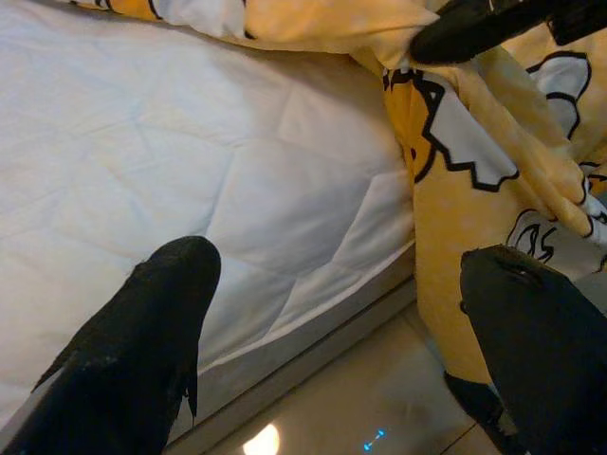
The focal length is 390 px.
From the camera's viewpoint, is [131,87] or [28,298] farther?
[131,87]

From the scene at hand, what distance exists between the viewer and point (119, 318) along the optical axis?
0.07 metres

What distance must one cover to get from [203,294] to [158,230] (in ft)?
0.74

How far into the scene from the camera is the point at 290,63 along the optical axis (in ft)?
1.16

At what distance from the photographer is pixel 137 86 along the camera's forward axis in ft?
1.14

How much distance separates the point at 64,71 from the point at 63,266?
0.20m

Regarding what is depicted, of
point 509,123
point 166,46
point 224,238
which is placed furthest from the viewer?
point 166,46

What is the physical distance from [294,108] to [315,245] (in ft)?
0.39

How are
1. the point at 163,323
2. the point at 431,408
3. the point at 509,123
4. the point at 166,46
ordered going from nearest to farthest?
the point at 163,323 → the point at 509,123 → the point at 166,46 → the point at 431,408

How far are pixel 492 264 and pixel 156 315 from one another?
0.238ft

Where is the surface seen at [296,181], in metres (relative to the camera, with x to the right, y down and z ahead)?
(-0.009, -0.040, 0.324)

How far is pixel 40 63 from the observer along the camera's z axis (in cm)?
36.7

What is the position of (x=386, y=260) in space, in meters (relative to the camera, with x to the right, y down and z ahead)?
(0.081, 0.031, 0.401)

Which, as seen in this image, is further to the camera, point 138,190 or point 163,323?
point 138,190

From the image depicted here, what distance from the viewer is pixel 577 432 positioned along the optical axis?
0.201 ft

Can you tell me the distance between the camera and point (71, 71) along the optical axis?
14.20 inches

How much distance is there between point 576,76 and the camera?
0.35 metres

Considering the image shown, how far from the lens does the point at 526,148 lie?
276 mm

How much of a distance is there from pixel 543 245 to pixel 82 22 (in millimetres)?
486

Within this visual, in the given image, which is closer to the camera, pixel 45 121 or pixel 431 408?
pixel 45 121

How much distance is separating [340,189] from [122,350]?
28.6 cm

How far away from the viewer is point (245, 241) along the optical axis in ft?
1.04

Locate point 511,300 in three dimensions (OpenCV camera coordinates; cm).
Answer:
(4.2, 1.5, 8.0)
